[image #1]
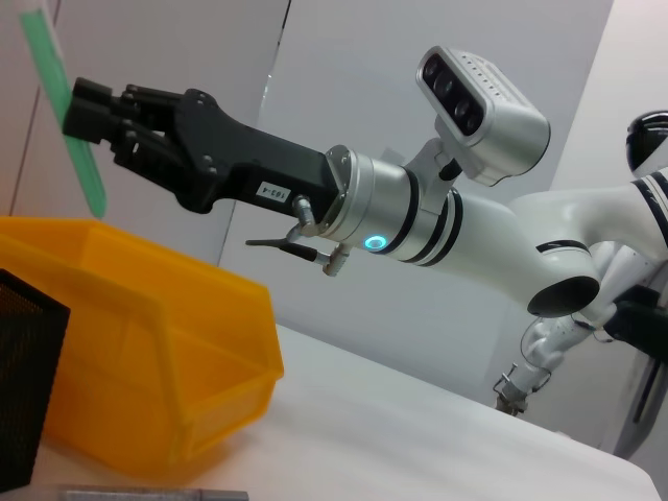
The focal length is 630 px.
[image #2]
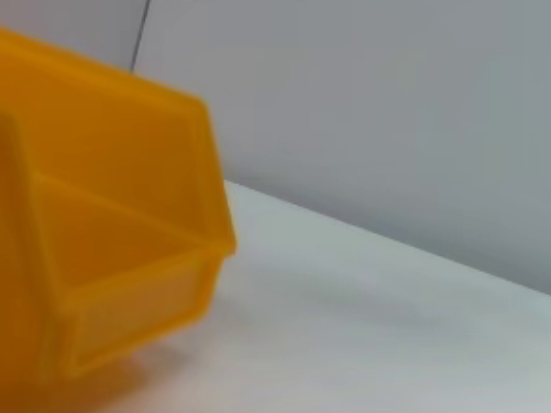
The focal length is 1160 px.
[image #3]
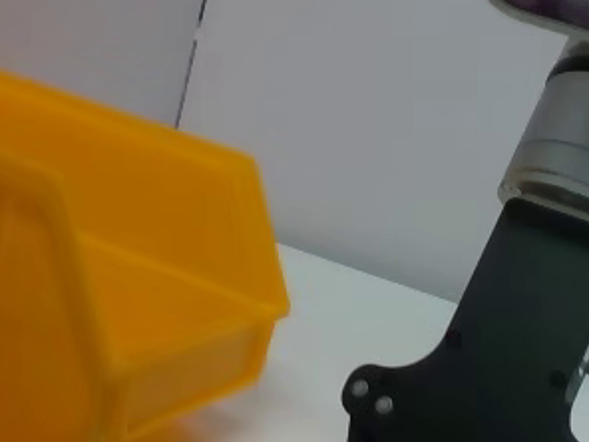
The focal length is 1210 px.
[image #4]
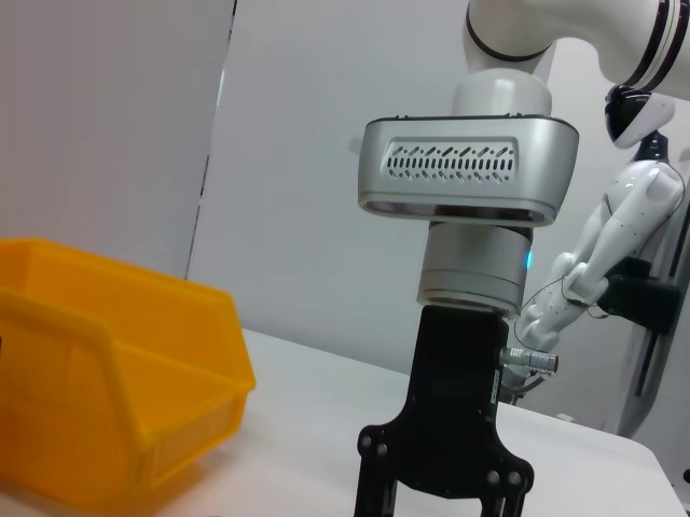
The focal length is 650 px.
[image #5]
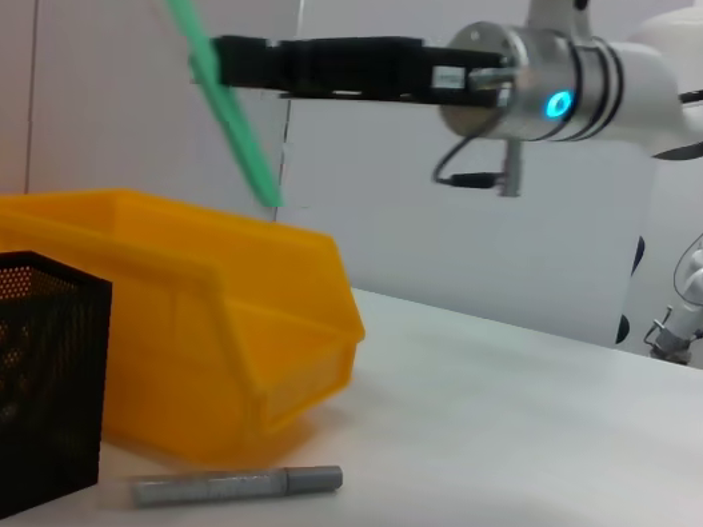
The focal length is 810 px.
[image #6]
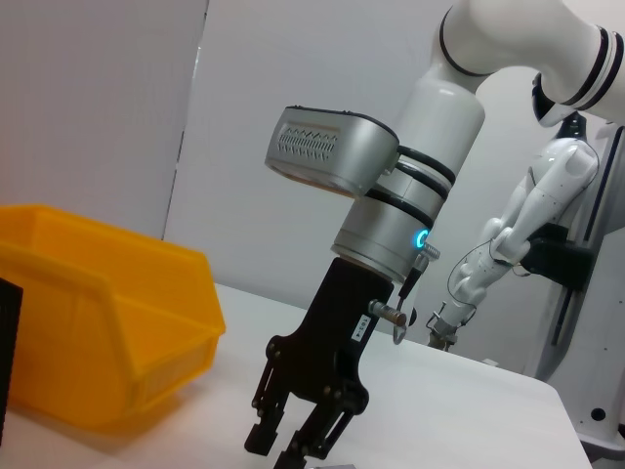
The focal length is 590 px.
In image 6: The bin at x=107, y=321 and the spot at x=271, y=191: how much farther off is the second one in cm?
49.4 cm.
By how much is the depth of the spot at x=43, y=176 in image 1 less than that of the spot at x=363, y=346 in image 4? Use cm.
31.8 cm.
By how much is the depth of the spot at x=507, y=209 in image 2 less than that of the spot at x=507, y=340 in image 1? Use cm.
155.4 cm.
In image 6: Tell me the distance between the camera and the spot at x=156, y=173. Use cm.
86.7 cm.
